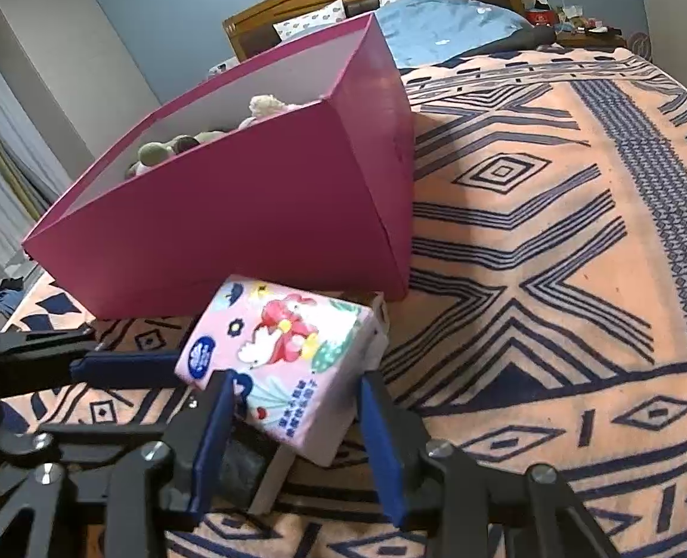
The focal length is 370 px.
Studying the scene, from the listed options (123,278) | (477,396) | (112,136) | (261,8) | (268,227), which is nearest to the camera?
(477,396)

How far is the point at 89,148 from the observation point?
6.118ft

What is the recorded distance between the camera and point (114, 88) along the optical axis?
199.6 cm

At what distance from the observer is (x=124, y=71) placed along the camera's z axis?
6.741ft

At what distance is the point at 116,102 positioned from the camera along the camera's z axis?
6.656ft

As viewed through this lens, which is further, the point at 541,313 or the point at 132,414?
the point at 132,414

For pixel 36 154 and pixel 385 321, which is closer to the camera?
pixel 385 321

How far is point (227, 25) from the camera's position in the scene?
6.105 ft

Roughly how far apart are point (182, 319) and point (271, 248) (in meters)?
0.110

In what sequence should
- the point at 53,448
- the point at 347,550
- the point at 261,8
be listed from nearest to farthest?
the point at 53,448 < the point at 347,550 < the point at 261,8

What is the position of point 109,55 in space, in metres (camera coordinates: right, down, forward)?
(-1.642, -1.686, 1.914)

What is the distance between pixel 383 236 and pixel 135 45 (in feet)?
9.815

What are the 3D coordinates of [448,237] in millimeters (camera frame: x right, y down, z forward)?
(59, -23, 199)

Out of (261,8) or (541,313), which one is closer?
(541,313)

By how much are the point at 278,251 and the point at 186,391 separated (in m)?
0.097

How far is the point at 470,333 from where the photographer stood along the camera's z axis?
6.04 inches

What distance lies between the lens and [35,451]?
6.9cm

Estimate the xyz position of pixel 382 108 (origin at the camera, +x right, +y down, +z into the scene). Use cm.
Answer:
(2.4, -9.5, 18.8)

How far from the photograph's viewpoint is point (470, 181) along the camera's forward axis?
22.5 cm

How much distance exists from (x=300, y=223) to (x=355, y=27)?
0.232 m

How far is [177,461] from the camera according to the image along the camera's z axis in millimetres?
68

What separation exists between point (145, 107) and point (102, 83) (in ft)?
1.375

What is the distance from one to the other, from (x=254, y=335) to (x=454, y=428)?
0.273 ft
